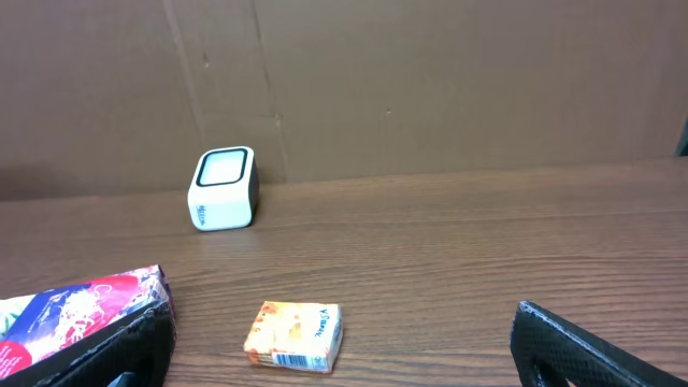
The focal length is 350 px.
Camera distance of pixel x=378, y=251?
43.0 cm
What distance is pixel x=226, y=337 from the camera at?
33.2 cm
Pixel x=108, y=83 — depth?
60.6 cm
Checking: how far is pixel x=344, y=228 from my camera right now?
48.6 cm
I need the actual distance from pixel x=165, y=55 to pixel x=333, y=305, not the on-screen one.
51.1 cm
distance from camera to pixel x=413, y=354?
29.4 cm
